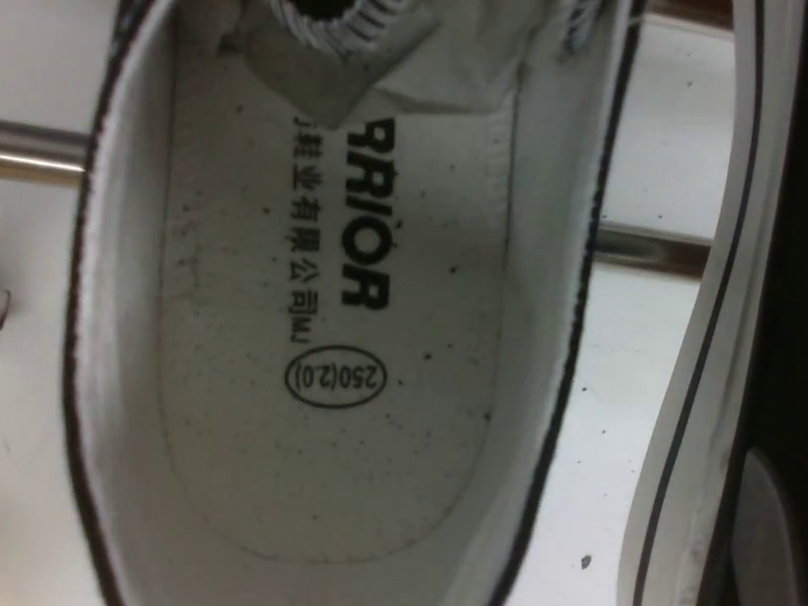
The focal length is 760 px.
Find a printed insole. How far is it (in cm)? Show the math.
Position in the image: (337, 234)
Edge pixels: (314, 563), (342, 131)
Apparent size = sqrt((342 - 314)**2 + (563 - 131)**2) = 433 px
Actual size ~ 7.4 cm
Distance = focal length * actual size / apparent size = 760 * 7.4 / 433 = 13.0 cm
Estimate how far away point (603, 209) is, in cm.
24.6
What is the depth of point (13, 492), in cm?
21.1
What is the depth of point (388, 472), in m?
0.131
